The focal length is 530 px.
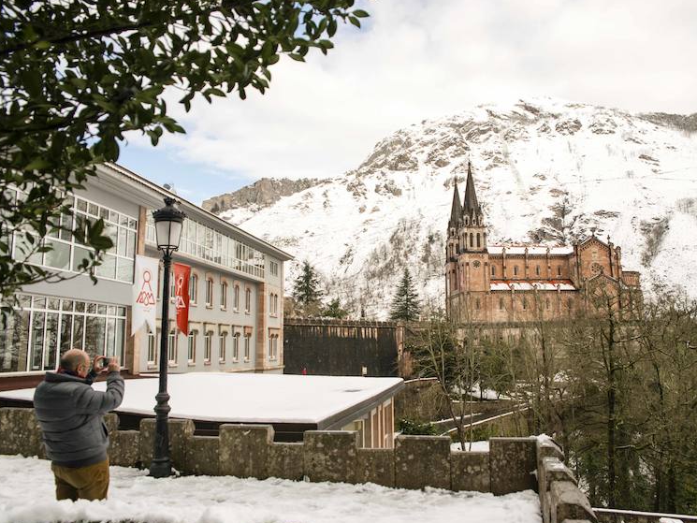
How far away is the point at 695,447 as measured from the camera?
21507 mm

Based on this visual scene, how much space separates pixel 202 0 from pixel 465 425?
116 ft

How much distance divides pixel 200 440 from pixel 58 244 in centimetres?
1148

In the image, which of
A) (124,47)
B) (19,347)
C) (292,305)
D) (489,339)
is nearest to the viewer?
(124,47)

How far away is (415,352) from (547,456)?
1686 inches

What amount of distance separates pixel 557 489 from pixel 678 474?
69.4 feet

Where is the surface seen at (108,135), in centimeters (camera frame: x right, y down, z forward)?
(-142, -75, 326)

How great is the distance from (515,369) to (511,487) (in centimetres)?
2975

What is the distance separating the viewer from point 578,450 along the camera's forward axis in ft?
75.9

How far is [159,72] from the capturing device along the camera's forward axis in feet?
11.5

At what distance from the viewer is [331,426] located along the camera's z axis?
10.1m

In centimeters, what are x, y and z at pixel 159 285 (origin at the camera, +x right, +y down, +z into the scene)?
(-953, 124, 2754)

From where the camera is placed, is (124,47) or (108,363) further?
(108,363)

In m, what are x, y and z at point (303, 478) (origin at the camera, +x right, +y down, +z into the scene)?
(-0.66, 3.24, 7.99)

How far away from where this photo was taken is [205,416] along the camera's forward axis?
10091 millimetres

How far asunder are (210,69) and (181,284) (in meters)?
18.7

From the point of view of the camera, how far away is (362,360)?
4948cm

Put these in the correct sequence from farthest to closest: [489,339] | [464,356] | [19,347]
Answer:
1. [489,339]
2. [464,356]
3. [19,347]

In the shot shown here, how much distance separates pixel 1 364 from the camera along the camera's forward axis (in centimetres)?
1595

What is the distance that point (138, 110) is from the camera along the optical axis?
10.6 feet

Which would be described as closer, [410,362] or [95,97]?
[95,97]

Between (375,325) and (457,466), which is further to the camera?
(375,325)

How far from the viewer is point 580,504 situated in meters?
4.61
